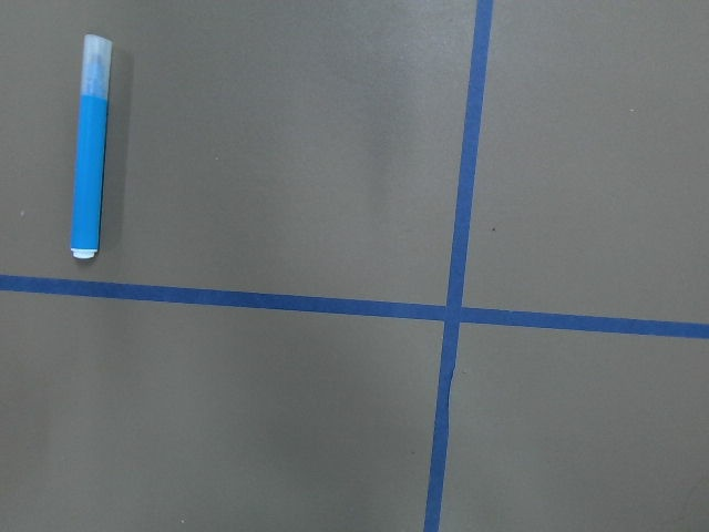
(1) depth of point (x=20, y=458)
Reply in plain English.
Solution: In camera coordinates, point (x=20, y=458) has a depth of 33.6 centimetres.
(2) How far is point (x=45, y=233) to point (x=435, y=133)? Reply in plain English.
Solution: Taking depth into account, point (x=45, y=233) and point (x=435, y=133) are 25.5 centimetres apart.
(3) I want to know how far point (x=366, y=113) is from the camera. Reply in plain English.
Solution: The camera is separated from point (x=366, y=113) by 32.2 centimetres.
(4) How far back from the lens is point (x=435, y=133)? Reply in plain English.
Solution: Relative to the camera, point (x=435, y=133) sits at a depth of 32.4 centimetres.
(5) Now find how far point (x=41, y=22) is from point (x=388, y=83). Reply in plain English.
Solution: Between point (x=388, y=83) and point (x=41, y=22), the distance is 21.6 centimetres.
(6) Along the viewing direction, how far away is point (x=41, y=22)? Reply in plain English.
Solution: Relative to the camera, point (x=41, y=22) sits at a depth of 31.2 centimetres.
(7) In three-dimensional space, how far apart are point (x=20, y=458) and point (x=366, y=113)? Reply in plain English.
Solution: Measured point to point, point (x=20, y=458) and point (x=366, y=113) are 31.9 centimetres apart.
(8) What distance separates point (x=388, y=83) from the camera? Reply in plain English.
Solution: Point (x=388, y=83) lies at roughly 32.1 centimetres from the camera.
